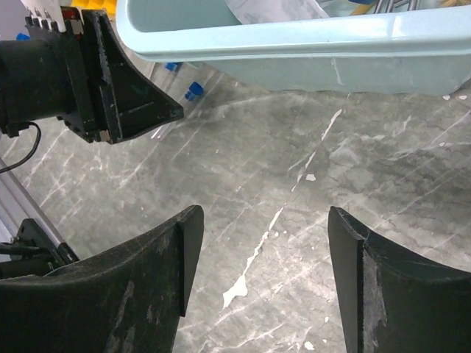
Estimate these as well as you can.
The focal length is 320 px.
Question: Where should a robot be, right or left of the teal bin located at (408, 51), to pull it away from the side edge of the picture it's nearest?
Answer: left

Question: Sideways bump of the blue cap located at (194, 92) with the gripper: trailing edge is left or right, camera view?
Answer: right

